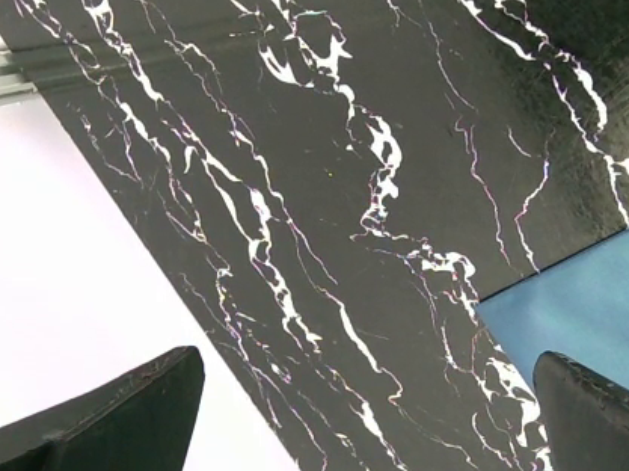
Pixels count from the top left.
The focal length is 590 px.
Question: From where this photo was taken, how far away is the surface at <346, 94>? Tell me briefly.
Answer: 0.308 metres from the camera.

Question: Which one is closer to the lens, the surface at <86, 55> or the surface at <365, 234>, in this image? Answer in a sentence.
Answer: The surface at <365, 234> is nearer.

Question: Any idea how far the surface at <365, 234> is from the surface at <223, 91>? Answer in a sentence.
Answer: It's about 0.121 metres.

